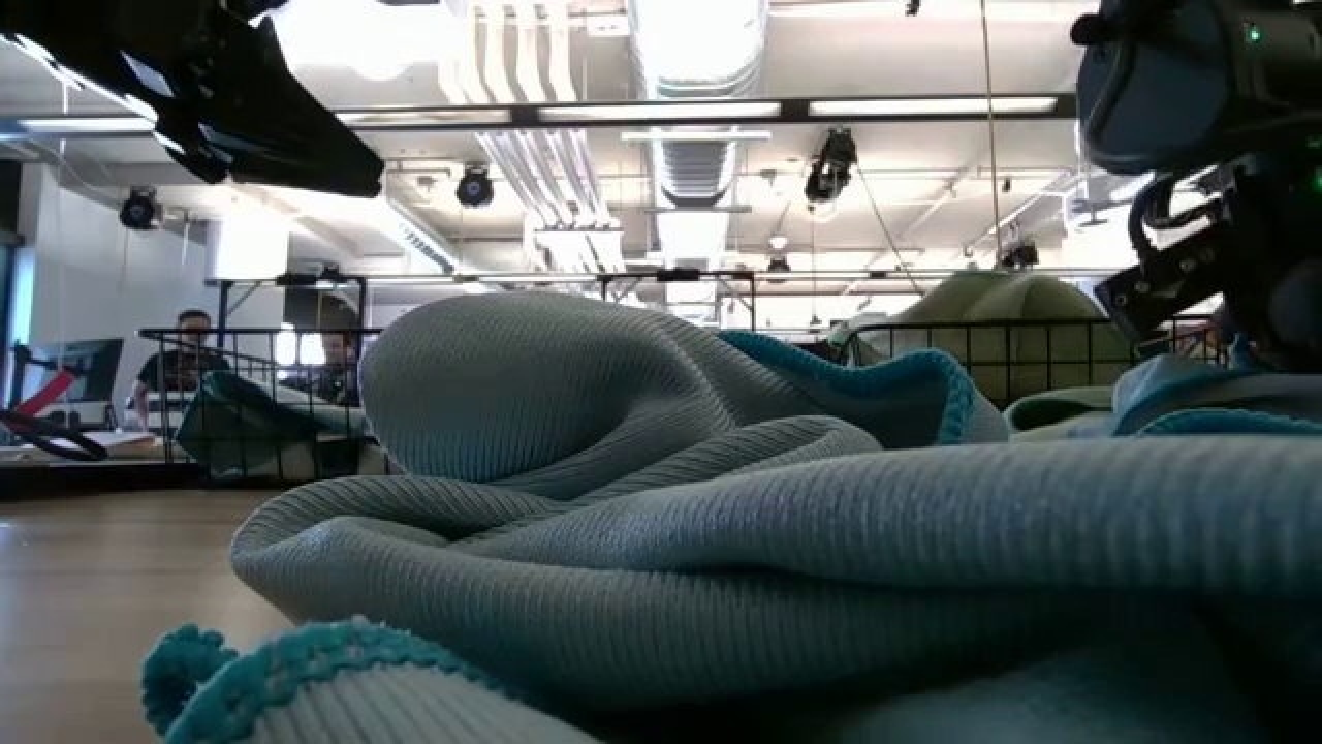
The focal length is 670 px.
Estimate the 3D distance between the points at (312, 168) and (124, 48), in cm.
12.5
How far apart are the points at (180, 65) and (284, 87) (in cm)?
4.3
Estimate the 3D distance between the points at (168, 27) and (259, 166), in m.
0.120
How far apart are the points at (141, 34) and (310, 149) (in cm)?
8.4
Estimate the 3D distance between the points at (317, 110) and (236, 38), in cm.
4.2
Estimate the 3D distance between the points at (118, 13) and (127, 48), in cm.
1.2
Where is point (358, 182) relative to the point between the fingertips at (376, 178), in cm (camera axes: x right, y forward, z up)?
-1.6, 1.2, 0.1
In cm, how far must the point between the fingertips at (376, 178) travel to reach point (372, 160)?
2.4
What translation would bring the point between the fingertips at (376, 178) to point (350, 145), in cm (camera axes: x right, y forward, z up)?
-0.1, -3.0, 0.8
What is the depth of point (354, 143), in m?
0.338
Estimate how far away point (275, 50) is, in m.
0.310
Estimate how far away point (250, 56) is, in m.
0.296
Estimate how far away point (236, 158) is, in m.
0.360
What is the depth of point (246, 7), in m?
0.351
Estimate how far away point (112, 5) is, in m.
0.244
